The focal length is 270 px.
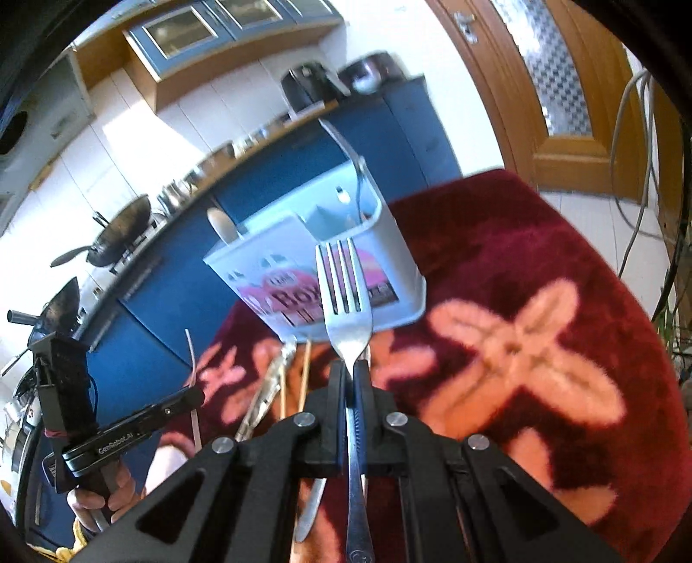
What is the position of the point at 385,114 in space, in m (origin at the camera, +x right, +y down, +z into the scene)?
(0.163, -0.801, 0.927)

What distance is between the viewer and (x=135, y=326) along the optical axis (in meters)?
0.543

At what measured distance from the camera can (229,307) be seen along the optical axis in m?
0.715

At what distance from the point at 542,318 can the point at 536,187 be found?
1.424 meters

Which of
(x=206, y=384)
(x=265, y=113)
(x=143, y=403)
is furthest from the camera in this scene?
(x=265, y=113)

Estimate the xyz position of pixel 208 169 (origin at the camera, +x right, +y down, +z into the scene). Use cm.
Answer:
(-44.9, -42.8, 70.1)

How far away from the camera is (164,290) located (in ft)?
1.918

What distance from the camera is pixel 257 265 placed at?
231mm

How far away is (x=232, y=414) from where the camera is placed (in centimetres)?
26.0

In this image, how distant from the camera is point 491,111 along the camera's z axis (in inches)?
36.68

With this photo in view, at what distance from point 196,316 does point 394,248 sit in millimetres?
646

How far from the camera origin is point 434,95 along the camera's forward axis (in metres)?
1.064

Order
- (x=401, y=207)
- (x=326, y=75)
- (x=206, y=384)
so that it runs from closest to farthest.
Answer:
(x=206, y=384) < (x=401, y=207) < (x=326, y=75)

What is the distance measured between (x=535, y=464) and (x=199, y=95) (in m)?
1.545

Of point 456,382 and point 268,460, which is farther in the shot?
point 456,382

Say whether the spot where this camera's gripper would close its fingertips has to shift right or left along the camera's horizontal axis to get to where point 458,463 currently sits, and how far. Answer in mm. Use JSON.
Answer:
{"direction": "right", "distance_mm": 30}

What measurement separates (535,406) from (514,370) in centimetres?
3.3

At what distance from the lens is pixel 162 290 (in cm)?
58.2

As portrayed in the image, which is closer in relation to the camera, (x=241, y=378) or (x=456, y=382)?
(x=456, y=382)

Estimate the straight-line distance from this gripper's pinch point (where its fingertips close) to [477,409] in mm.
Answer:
89

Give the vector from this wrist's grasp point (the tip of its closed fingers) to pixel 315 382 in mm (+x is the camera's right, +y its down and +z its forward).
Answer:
(-31, 40, 111)

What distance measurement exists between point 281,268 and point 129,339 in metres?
0.629

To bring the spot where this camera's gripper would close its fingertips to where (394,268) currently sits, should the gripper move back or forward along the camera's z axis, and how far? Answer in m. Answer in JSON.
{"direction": "forward", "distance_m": 0.083}

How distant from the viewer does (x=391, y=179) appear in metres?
1.017

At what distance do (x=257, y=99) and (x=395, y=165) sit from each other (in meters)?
0.814

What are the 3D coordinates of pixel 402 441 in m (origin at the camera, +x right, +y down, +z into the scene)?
(0.016, 0.042, 0.070)
